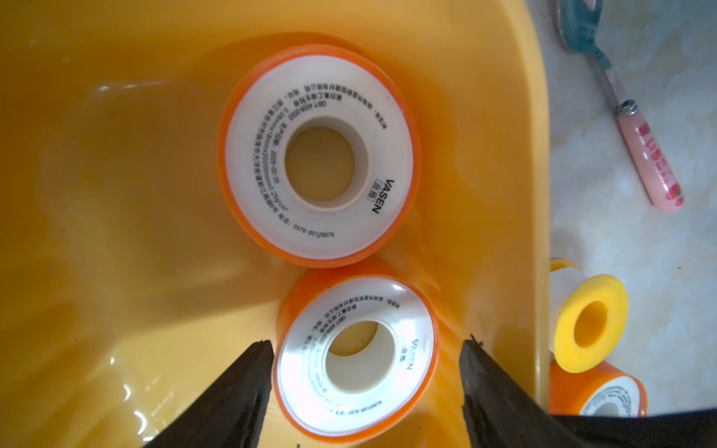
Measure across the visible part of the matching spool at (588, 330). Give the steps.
True size ≈ 5.6 cm
Opposite edges: (588, 369), (589, 278)
Size in the image = √((589 - 588)² + (369 - 278)²) = 91 px
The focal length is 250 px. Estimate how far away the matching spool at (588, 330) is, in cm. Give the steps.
Distance = focal length · true size / size in the image = 250 · 5.6 / 91 = 15.4 cm
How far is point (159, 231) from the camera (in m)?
0.10
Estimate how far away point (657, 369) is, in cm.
20.0
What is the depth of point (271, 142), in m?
0.08
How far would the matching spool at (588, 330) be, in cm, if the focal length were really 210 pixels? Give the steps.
Distance = focal length · true size / size in the image = 210 · 5.6 / 91 = 12.9 cm
